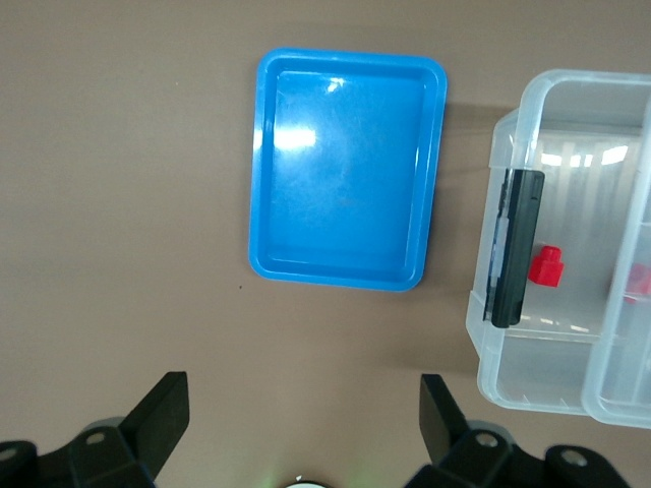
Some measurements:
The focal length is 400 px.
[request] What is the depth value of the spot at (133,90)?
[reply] The depth is 58.9 cm.
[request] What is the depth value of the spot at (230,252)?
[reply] The depth is 63.0 cm.
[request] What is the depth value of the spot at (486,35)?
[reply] The depth is 54.6 cm.
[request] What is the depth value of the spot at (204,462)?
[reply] The depth is 71.0 cm.
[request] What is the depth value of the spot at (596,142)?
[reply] The depth is 56.3 cm.
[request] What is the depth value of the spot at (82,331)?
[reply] The depth is 67.2 cm.
